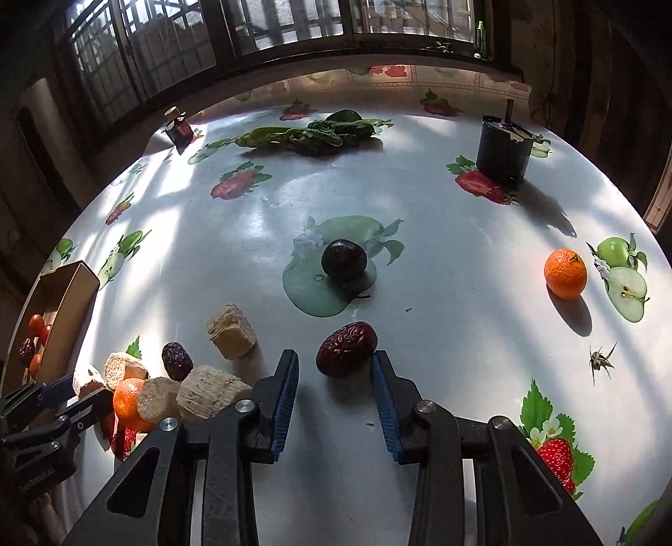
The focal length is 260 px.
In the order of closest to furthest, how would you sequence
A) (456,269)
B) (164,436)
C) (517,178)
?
(164,436) → (456,269) → (517,178)

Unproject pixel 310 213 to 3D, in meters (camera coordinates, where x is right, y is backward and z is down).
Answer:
(-0.017, -0.202, -0.062)

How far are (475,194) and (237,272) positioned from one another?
0.692ft

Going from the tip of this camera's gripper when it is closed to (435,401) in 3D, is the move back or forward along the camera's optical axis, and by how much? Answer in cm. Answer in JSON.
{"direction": "back", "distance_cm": 2.0}

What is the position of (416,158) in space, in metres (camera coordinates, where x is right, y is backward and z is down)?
(0.091, -0.240, -0.140)

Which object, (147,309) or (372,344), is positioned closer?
(372,344)

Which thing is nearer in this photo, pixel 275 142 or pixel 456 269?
pixel 456 269

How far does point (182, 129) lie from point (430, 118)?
51.2 centimetres

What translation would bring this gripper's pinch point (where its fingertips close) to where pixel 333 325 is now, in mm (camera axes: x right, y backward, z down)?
(0, -12, -17)

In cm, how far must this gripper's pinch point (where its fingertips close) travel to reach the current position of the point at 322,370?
1.3

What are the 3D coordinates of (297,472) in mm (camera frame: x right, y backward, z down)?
(-16, -98, 85)

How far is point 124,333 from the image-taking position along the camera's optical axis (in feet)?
0.519

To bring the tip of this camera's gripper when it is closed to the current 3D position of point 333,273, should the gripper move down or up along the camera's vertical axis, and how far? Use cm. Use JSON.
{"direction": "up", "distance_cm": 4.6}

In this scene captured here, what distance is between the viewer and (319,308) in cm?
14.9

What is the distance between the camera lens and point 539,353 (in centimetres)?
10.9

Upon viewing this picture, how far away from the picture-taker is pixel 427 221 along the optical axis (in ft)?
0.591

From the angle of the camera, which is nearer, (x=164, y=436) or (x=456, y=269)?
(x=164, y=436)

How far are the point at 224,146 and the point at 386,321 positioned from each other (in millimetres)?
396

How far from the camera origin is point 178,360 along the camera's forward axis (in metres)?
0.122

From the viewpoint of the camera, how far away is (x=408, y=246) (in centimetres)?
16.8

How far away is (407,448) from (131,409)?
5.40 inches

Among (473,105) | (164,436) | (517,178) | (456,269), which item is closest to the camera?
(164,436)

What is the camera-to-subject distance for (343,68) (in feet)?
1.160

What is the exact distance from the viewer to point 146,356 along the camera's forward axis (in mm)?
143

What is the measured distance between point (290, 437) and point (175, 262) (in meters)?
0.173

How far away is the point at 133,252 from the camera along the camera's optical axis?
220 mm

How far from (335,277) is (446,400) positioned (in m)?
0.092
